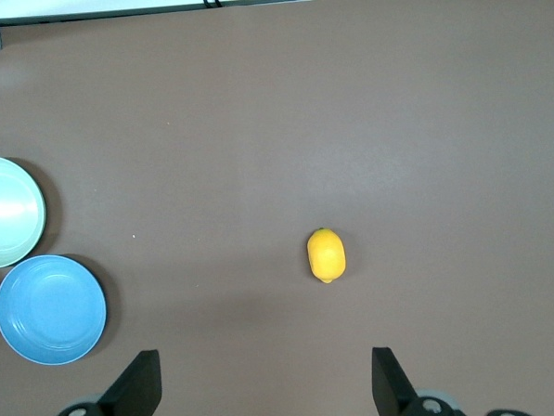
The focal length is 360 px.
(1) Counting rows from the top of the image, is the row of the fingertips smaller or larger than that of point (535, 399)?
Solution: Smaller
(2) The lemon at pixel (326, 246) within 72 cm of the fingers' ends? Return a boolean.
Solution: True
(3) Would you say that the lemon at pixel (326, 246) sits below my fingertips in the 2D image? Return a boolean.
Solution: False
